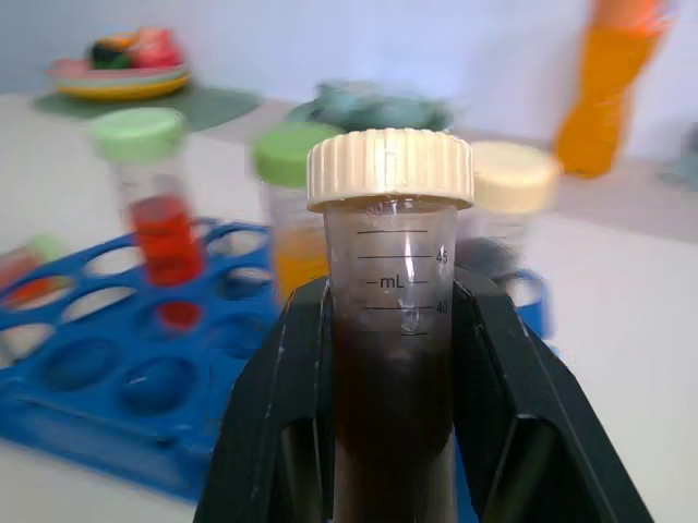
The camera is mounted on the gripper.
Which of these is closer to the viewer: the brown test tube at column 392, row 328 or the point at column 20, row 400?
brown test tube at column 392, row 328
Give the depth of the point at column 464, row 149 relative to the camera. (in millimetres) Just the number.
82
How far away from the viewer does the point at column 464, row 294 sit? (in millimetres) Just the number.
81
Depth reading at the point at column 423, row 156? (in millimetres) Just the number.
75
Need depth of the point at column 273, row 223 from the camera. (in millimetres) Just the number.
158
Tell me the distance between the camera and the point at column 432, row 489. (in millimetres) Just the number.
80
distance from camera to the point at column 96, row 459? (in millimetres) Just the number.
163
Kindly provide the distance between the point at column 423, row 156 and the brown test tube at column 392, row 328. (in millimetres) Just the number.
31
